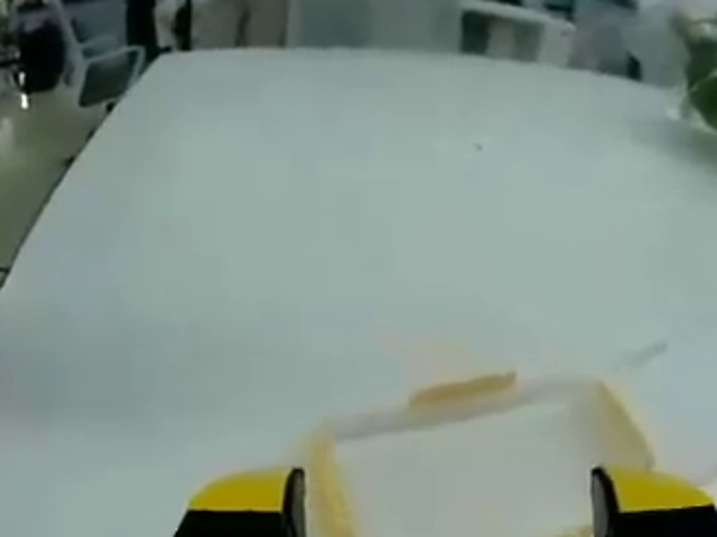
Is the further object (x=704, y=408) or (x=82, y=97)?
(x=82, y=97)

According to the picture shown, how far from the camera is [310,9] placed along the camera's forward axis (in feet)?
3.064

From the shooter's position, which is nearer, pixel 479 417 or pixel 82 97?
pixel 479 417

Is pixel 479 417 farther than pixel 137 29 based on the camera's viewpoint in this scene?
No

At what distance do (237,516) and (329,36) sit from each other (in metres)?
1.062

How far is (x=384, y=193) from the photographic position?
17.54 inches

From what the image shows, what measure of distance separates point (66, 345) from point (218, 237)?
0.513ft

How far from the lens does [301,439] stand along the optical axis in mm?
236

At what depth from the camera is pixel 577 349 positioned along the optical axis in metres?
0.289

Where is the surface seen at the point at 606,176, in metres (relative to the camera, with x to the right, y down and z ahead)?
(0.315, -0.119, 0.528)

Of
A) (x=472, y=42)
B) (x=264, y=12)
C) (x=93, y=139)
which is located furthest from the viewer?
(x=472, y=42)

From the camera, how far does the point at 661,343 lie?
11.47 inches

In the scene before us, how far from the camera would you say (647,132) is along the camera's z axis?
2.380 feet

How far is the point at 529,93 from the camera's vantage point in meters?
0.823

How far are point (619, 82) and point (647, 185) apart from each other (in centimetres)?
83.0

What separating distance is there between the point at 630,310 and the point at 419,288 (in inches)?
6.73

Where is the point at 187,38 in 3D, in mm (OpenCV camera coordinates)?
(-1273, -1568, 2832)

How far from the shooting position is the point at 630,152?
61.9 cm

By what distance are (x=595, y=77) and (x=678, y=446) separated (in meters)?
1.186

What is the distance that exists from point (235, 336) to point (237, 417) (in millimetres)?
62

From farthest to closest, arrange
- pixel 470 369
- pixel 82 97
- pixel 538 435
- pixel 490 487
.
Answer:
pixel 82 97 > pixel 470 369 > pixel 538 435 > pixel 490 487

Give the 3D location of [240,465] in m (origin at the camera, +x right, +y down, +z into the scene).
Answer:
(-0.065, 0.101, 0.221)

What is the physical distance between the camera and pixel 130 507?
0.638 feet
